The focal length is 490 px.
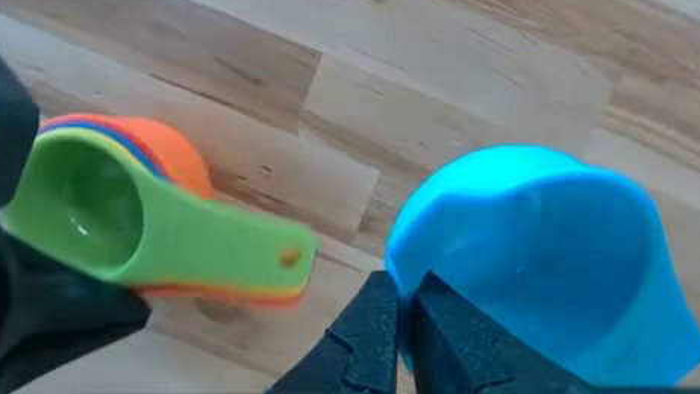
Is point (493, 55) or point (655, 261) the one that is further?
point (493, 55)

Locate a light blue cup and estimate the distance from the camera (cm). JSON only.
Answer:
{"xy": [544, 258], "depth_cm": 12.8}

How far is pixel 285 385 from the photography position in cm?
5.9

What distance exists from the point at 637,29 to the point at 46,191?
0.277 m

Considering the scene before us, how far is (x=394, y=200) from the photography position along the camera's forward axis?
0.845 ft

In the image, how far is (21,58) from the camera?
27.0 cm

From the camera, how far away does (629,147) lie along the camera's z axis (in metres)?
0.236

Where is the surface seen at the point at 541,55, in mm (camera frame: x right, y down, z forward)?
(91, -67, 234)

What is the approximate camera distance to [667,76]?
0.747 feet

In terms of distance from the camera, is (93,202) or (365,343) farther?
(93,202)

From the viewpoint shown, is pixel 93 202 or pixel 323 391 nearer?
pixel 323 391

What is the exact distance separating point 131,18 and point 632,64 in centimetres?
25.0

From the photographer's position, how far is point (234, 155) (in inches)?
10.43

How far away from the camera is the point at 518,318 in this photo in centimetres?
12.7

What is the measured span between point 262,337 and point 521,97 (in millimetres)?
192

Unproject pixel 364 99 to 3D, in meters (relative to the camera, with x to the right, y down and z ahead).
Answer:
(0.007, -0.049, 0.249)

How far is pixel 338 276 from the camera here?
270mm
